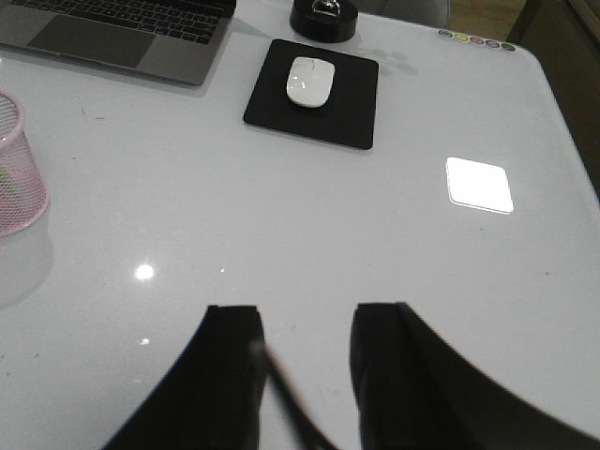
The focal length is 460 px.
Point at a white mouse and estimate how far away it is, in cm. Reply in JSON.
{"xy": [311, 74], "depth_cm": 61.7}
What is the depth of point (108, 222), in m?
0.442
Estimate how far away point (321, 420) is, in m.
0.356
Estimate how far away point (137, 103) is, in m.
0.557
